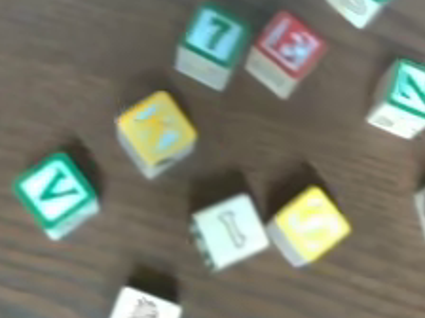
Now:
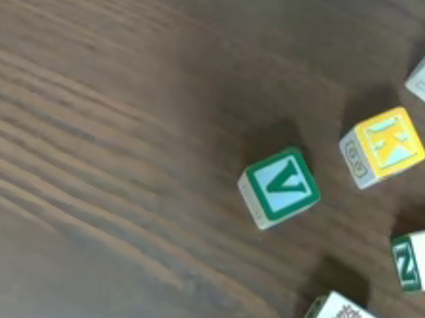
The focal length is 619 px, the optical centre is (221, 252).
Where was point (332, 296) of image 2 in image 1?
[126, 291]
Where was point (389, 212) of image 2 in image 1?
[183, 196]
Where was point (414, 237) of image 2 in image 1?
[198, 216]
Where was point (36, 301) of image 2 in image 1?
out of view
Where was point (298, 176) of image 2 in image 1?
[69, 180]
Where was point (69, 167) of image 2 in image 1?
out of view
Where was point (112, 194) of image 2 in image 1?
out of view
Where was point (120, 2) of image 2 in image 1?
out of view
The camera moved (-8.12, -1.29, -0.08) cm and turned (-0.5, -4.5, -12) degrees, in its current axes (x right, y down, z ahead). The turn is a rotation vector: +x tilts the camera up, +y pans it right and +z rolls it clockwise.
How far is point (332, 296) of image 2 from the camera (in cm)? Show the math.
Match in image 1: (126, 291)
Lens distortion: small
With the camera's turn undone = (126, 291) rotated by (0.5, 4.5, 12) degrees = (170, 270)
Disparity in x = 170 - 332 = -162 px
Pixels from centre = 170 - 221 = -51 px
Depth = (focal length · move right - pixels from centre · move ahead) / disparity = (619 · (-8.12) - (-51) · (-0.08)) / (-162) = (-5026.28 - 4.08) / (-162) = -5030.36 / (-162) = 31.1 cm
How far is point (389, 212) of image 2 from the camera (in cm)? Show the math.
Match in image 1: (183, 196)
Lens distortion: small
With the camera's turn undone = (183, 196) rotated by (0.5, 4.5, 12) degrees = (244, 189)
Disparity in x = 244 - 389 = -145 px
Pixels from centre = 244 - 221 = 23 px
Depth = (focal length · move right - pixels from centre · move ahead) / disparity = (619 · (-8.12) - 23 · (-0.08)) / (-145) = (-5026.28 - (-1.84)) / (-145) = -5024.44 / (-145) = 34.7 cm
